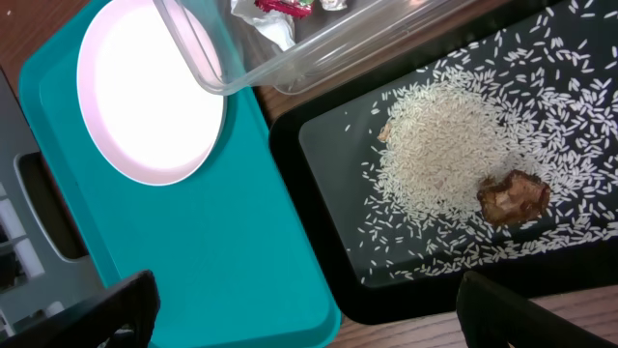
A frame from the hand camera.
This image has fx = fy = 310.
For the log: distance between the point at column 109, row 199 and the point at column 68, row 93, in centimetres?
Around 13.8 cm.
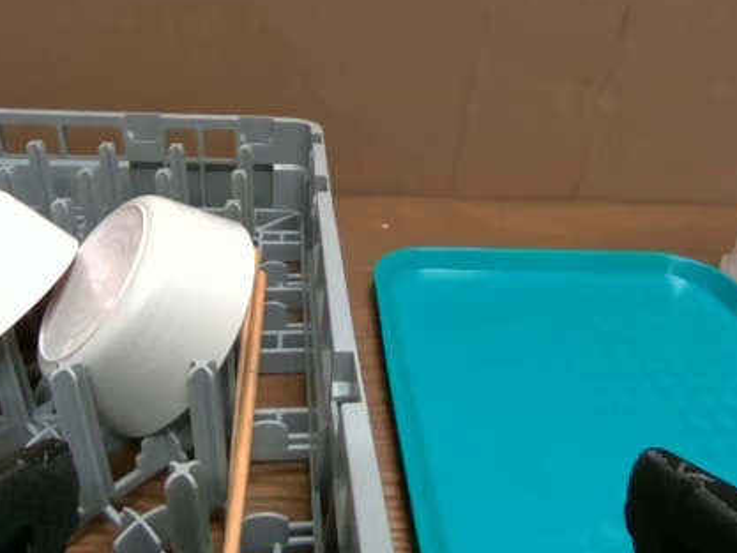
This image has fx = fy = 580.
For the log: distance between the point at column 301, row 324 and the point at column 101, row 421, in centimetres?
Around 15.8 cm.
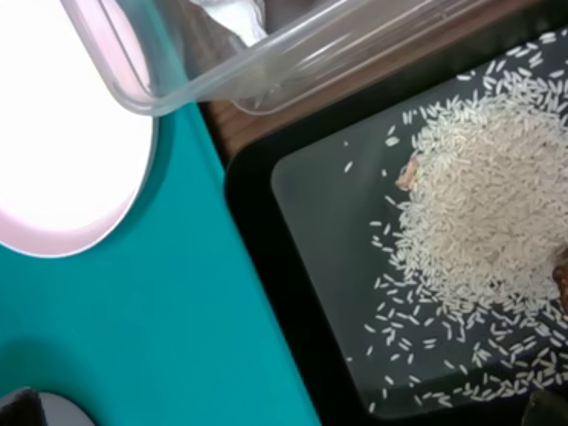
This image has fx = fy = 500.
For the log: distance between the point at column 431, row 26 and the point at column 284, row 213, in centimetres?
Around 12.4 cm.
